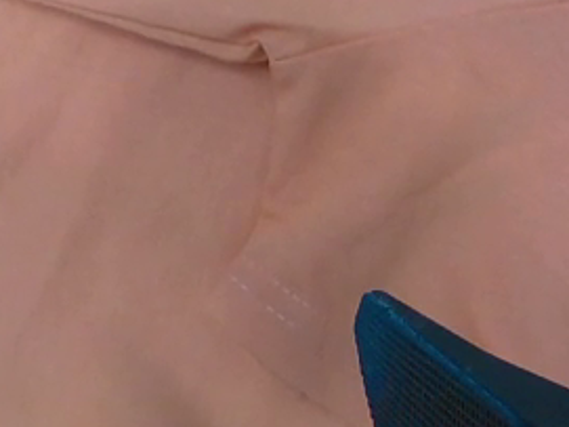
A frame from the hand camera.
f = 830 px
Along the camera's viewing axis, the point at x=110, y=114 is 241 mm out.
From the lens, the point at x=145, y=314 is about 243 mm away.
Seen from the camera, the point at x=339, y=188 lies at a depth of 231 mm.
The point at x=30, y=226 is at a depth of 247 mm.
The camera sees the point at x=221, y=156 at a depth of 235 mm.
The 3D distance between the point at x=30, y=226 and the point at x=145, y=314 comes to 45 mm.
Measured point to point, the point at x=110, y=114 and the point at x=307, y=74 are 59 mm apart.
